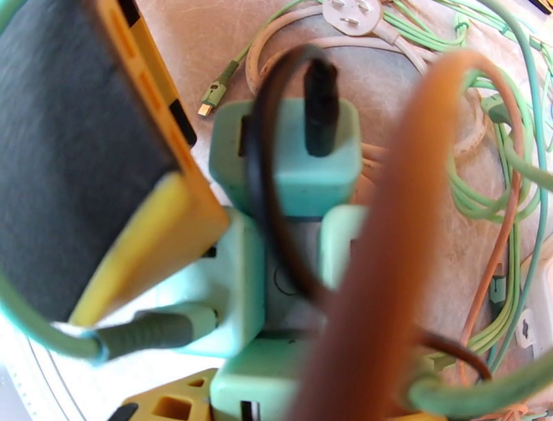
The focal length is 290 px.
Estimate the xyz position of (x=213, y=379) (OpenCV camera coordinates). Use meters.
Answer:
(-0.018, 0.039, 0.064)

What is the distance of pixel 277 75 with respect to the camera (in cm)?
6.0

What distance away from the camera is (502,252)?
0.133m

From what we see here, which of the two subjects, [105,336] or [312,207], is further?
[312,207]

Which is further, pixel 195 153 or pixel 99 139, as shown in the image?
pixel 195 153

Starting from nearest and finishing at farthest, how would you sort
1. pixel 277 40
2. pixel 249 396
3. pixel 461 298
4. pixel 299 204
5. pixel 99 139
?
pixel 99 139 → pixel 249 396 → pixel 299 204 → pixel 461 298 → pixel 277 40

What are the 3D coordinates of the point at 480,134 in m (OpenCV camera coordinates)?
(0.120, -0.056, 0.141)

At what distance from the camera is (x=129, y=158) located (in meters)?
0.030

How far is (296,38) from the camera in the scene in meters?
0.157

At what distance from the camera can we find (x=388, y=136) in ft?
0.477

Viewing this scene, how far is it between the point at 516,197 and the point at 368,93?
106mm

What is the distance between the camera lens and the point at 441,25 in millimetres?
151

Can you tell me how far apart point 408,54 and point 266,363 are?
0.592ft

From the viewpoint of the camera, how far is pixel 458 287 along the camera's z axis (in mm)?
134

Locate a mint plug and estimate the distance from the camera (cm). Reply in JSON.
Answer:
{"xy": [231, 277], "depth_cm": 7.4}

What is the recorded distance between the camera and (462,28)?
0.147 metres

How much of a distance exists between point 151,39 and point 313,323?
0.148 metres

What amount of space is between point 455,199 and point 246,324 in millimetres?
127
